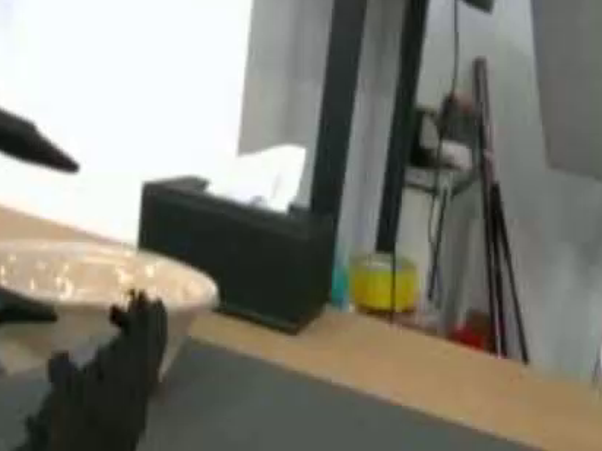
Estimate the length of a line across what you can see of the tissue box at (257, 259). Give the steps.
Actual size: about 21.7 cm
Edge pixels: (141, 226), (330, 280)
Apparent size = sqrt((330 - 141)^2 + (280 - 226)^2) = 197 px
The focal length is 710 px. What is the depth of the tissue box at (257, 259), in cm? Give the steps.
Distance = focal length * actual size / apparent size = 710 * 21.7 / 197 = 78.2 cm
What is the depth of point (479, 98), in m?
2.780
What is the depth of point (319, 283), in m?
0.834
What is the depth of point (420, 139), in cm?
215.0
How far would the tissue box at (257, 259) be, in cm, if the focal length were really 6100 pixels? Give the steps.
Distance = focal length * actual size / apparent size = 6100 * 21.7 / 197 = 671.9 cm
